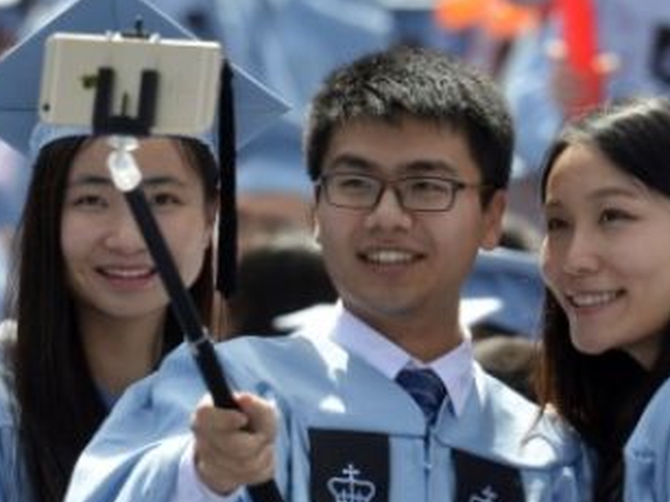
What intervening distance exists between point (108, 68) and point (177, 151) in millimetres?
1185

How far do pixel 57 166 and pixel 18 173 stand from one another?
5.11 metres

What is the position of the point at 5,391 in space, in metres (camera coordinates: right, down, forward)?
(-0.53, 0.23, 5.55)

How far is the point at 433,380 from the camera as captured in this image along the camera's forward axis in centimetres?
525

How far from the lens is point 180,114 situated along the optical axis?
4.43m

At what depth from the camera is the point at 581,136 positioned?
5194 mm

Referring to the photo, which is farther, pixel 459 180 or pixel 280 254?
pixel 280 254

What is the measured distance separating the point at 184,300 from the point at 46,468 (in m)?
1.08

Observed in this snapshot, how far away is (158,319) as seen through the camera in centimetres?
572

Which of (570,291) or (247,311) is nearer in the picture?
(570,291)

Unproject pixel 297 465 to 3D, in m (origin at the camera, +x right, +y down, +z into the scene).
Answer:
(-0.05, 0.32, 5.03)

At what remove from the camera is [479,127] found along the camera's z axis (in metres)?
5.35

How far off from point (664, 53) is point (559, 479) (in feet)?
13.1

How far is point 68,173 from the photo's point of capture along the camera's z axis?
558 centimetres

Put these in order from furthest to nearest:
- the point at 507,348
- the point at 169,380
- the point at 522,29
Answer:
the point at 522,29, the point at 507,348, the point at 169,380

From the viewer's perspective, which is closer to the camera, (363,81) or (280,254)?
(363,81)

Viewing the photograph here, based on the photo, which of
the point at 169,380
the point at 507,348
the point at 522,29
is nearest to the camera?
the point at 169,380

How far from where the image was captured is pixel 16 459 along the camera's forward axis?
18.0 feet

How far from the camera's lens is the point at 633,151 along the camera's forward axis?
16.9 ft

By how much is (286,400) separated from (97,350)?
677 millimetres

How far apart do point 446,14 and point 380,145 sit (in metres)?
6.44

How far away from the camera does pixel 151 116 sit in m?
4.42

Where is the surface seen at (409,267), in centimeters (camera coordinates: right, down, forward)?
(11, 3, 526)
